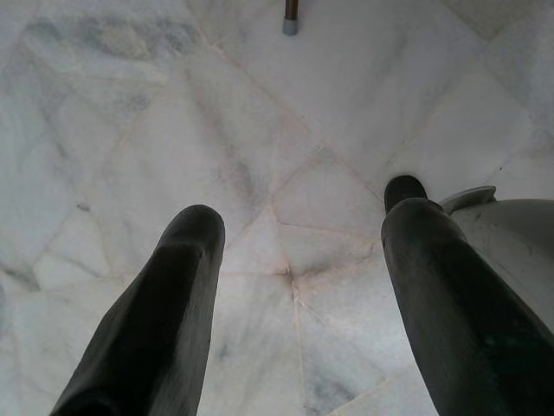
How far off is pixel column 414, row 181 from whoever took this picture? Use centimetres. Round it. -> Roughly 56 cm from the viewpoint.
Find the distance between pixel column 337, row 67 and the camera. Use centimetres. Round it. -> About 58 cm.
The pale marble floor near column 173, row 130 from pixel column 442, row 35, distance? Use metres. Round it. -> My estimate is 0.48 m.
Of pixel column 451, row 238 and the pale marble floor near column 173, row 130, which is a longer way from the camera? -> Farther: the pale marble floor near column 173, row 130
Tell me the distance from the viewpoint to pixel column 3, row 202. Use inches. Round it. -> Approximately 29 in.
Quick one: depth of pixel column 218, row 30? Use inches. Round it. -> 24 in from the camera.
